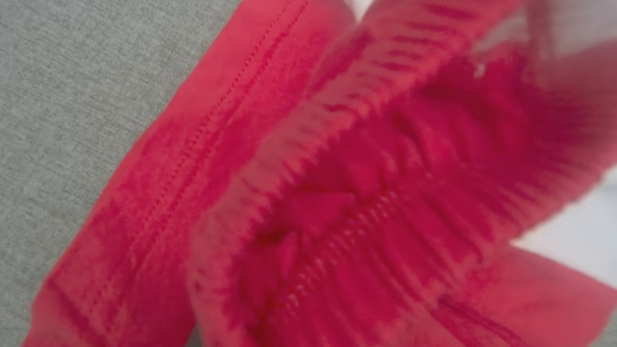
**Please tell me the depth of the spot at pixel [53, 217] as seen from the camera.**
108 millimetres

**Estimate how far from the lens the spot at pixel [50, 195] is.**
110 millimetres

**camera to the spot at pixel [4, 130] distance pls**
112 millimetres

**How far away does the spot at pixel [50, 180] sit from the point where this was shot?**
111 millimetres

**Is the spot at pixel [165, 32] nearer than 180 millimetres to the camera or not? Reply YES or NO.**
YES

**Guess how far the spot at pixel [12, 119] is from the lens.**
114 millimetres

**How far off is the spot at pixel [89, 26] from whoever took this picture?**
128 millimetres

